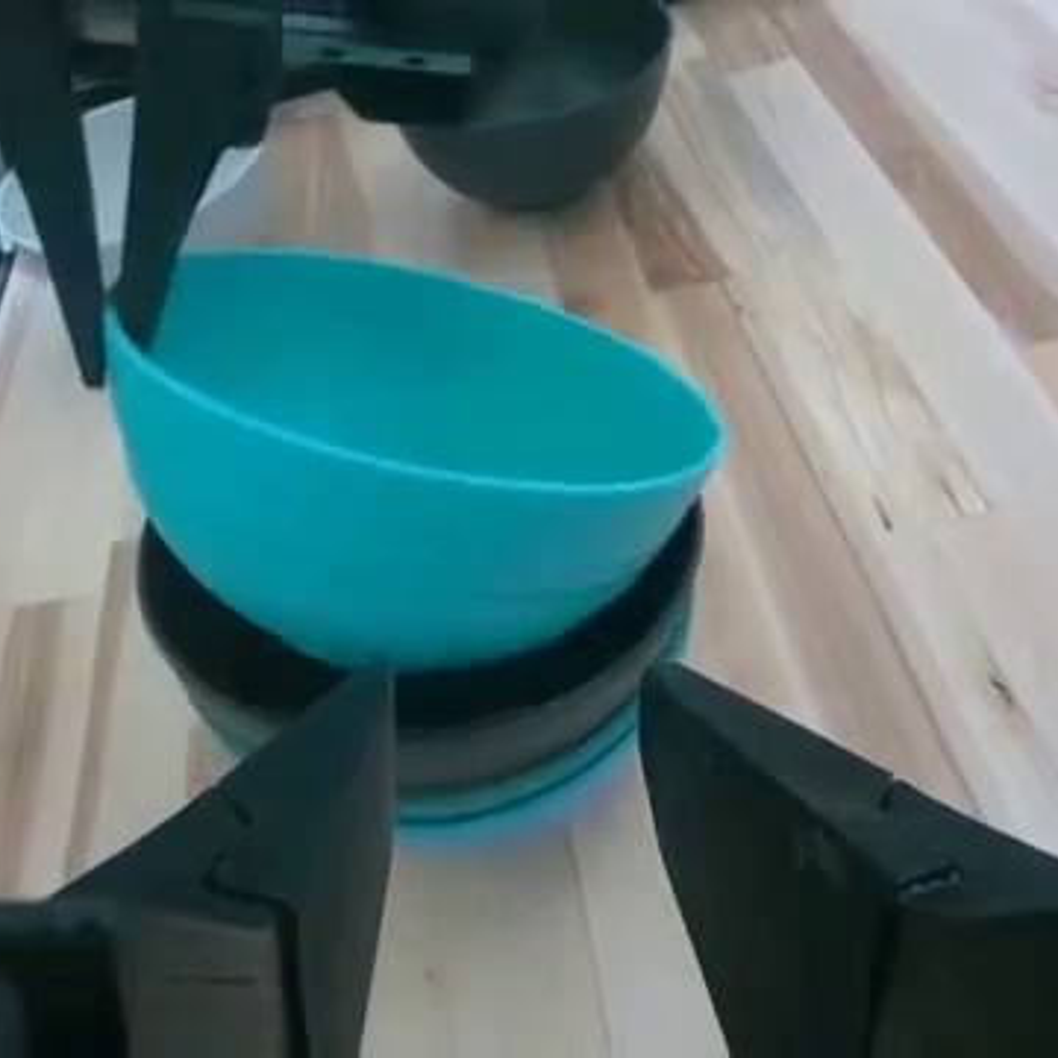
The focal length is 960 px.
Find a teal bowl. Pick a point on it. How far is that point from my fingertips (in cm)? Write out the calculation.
Where the fingertips would meet: at (519, 698), depth ≈ 10.9 cm
Teal bowl: at (445, 542), depth ≈ 17.7 cm
Forward = object depth − fingertip depth = 17.7 − 10.9 = 6.8 cm
Right of the fingertips ≈ -0.7 cm
Down from the fingertips ≈ -1.7 cm
Straight-line distance = √(forward² + right² + down²) = √(6.8² + (-0.7)² + (-1.7)²) = 7.0 cm
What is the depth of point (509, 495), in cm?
17.2
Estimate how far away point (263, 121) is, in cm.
22.6
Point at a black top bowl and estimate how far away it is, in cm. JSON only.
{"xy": [492, 718], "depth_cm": 20.1}
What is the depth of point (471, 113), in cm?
25.6
